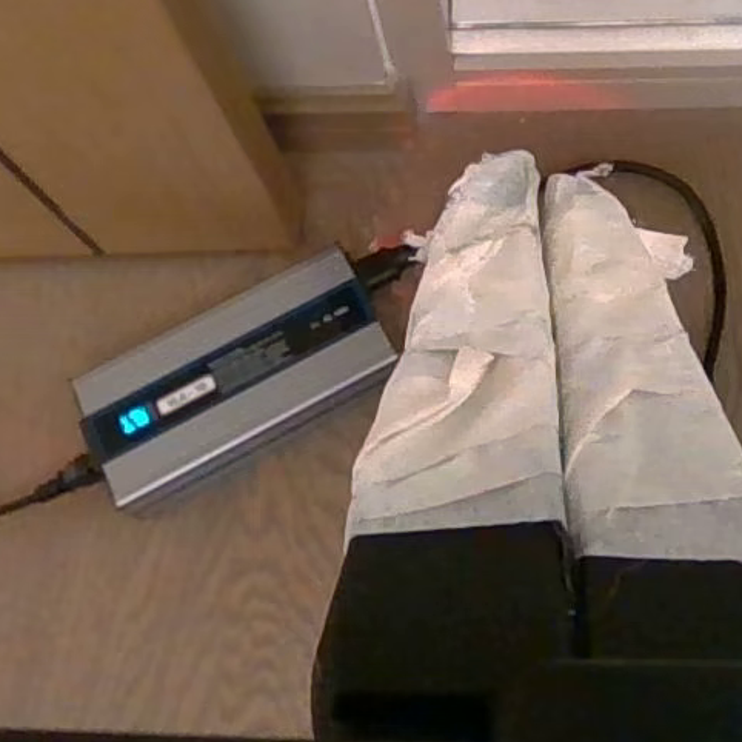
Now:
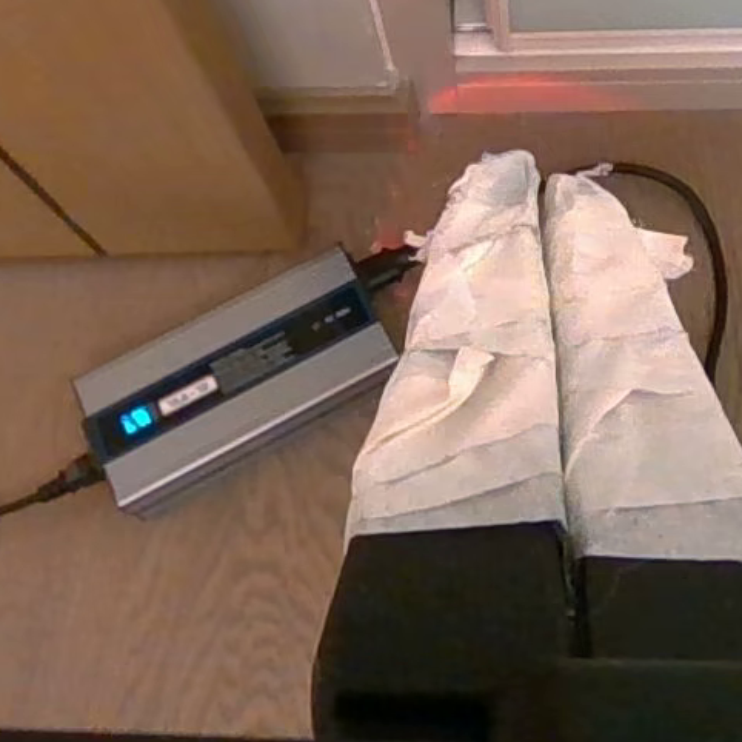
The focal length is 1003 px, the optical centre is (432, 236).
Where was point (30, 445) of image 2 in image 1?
[27, 445]
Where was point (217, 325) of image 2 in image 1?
[215, 325]
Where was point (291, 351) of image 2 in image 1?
[289, 351]
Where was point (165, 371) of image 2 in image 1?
[163, 371]
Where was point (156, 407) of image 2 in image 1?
[154, 407]
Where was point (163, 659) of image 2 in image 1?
[162, 659]
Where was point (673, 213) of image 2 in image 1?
[672, 212]
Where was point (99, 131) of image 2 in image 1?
[96, 131]
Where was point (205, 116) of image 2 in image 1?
[202, 115]
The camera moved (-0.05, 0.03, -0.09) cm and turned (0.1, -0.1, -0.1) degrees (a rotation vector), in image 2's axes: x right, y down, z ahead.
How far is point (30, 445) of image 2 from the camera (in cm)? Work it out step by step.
In image 1: (27, 445)
Lens distortion: small
Without the rotation = (27, 445) rotated by (-0.1, 0.1, 0.1) degrees = (29, 446)
Shift in x = 29 − 30 = -1 px, too small to triangulate
Estimated depth ≈ 77.1 cm
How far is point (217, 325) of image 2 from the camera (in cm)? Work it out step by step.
In image 1: (215, 325)
Lens distortion: small
Without the rotation = (215, 325) rotated by (-0.1, 0.1, 0.1) degrees = (217, 326)
Shift in y = 326 − 325 = 1 px, too small to triangulate
Estimated depth ≈ 74.1 cm
